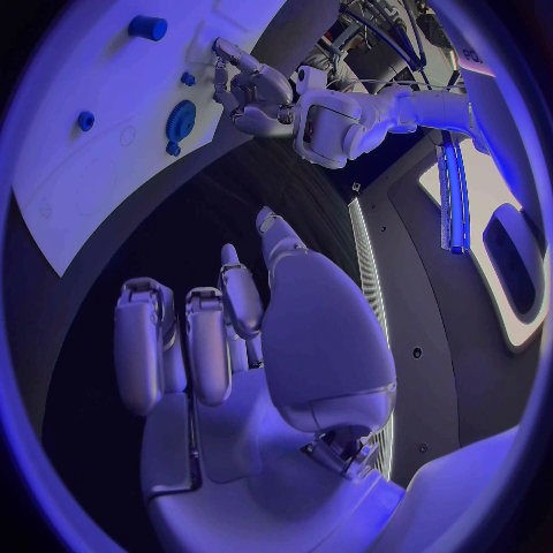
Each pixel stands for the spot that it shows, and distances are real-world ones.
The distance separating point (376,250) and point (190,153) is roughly 6.7 ft.
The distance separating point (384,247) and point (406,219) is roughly 1.4 ft.
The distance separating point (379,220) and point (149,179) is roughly 7.9 ft.
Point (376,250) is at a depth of 5.6 ft.
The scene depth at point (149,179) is 0.7 ft.
